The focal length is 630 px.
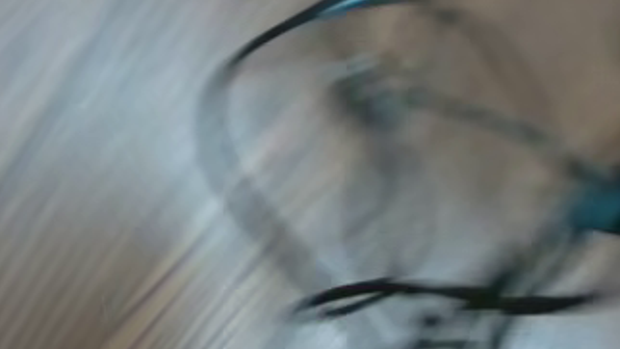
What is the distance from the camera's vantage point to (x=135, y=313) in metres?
0.326

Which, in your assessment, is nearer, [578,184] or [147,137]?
[147,137]

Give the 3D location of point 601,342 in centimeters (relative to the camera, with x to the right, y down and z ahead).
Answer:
(19.2, 11.0, 39.4)

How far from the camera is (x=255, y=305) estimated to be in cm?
34.1

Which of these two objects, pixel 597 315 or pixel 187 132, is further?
pixel 597 315

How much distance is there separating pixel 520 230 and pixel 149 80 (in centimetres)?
23.5

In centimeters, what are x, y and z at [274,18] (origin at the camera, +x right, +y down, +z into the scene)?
(-1.9, -8.5, 34.9)

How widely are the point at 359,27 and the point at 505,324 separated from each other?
0.200m

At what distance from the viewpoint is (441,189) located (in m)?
0.370

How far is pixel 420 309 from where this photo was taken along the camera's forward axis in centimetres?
36.4

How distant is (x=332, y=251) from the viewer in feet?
1.156

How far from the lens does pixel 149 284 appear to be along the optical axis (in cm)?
32.8

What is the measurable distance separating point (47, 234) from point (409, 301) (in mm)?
199

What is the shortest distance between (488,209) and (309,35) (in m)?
0.149

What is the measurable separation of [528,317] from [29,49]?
1.048 feet

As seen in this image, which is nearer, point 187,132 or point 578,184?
point 187,132

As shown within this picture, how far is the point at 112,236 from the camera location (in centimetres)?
32.5

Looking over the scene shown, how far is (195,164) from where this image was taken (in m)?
0.336

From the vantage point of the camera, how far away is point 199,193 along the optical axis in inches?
13.24

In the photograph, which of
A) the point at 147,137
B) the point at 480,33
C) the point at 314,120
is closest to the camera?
the point at 147,137

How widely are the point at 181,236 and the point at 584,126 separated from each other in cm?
26.0

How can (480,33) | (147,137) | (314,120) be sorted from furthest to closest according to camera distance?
1. (480,33)
2. (314,120)
3. (147,137)

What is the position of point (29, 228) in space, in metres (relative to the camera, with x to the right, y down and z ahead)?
(-0.138, 0.027, 0.316)
